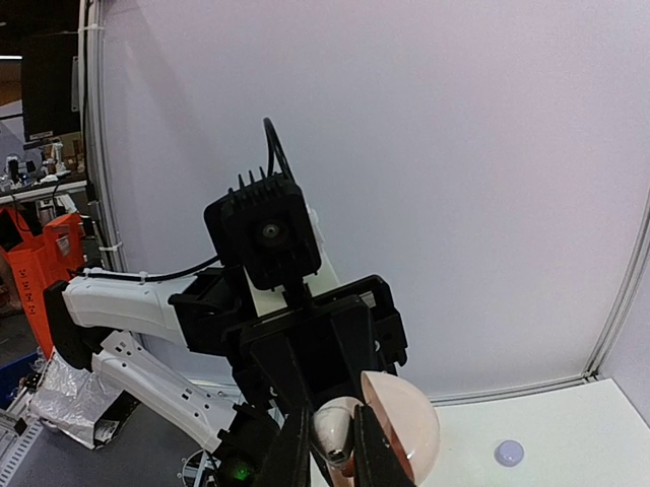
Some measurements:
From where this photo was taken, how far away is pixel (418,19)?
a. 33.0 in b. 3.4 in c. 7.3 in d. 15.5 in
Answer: d.
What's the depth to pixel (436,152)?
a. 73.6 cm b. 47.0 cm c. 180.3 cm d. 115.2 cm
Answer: b.
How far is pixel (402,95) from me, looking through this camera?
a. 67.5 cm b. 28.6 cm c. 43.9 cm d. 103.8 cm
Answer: c.
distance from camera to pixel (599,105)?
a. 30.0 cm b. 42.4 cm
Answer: b.
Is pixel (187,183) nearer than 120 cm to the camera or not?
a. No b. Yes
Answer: b.
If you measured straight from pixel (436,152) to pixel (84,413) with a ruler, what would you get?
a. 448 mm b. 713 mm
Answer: b.
